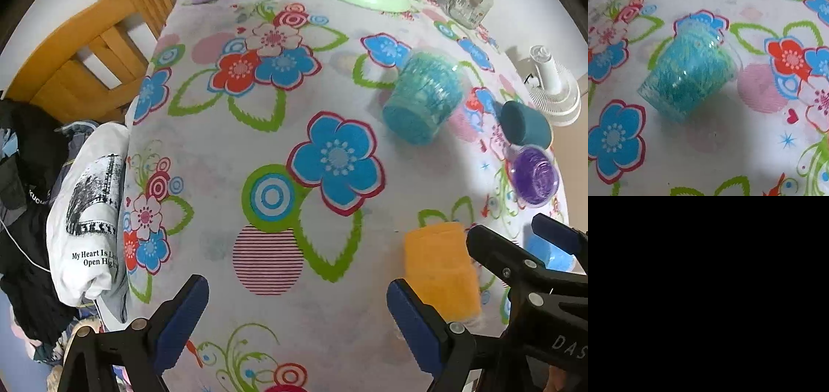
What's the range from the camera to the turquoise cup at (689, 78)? 169 millimetres.
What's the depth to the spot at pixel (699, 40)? 171 millimetres.
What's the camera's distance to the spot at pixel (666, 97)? 169 millimetres.
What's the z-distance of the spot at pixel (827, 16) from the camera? 285 millimetres.
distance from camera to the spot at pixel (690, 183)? 181 millimetres.
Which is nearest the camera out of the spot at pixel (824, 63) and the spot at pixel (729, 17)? The spot at pixel (824, 63).
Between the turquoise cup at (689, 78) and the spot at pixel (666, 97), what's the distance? 24 millimetres.
